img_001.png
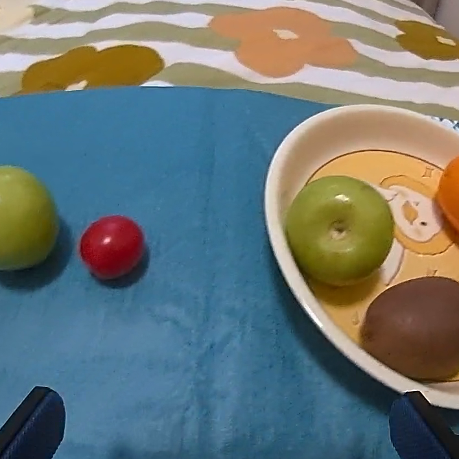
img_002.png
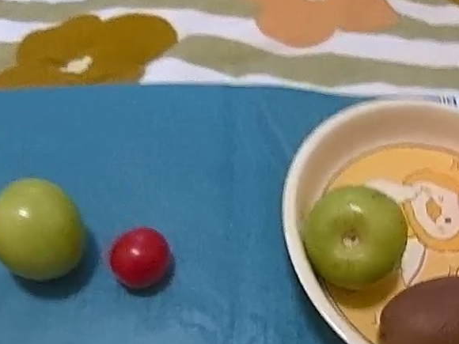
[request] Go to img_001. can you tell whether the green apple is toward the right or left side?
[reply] Right
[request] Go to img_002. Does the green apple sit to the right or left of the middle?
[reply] Right
